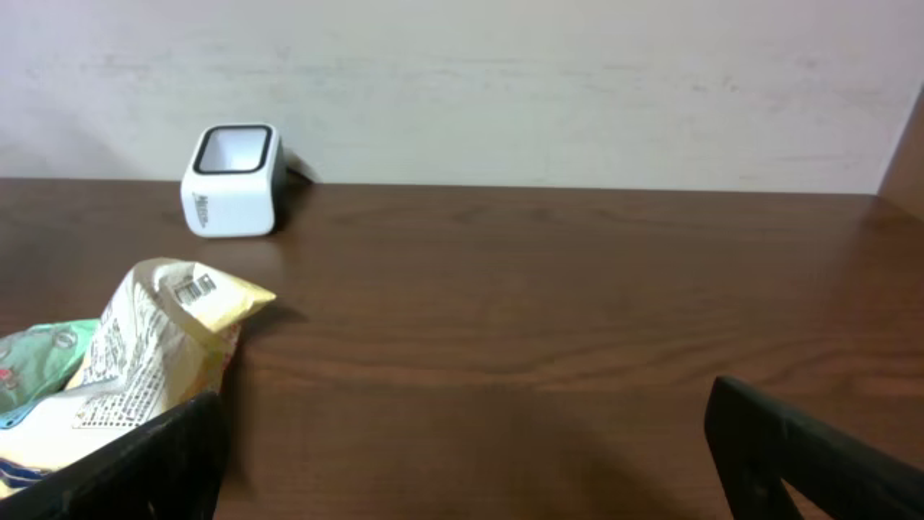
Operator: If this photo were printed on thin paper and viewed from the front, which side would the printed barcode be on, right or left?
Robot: left
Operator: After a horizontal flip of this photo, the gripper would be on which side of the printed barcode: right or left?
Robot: left
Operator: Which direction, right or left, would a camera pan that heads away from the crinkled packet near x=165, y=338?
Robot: right
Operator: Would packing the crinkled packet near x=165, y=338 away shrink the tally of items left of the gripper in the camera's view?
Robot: yes
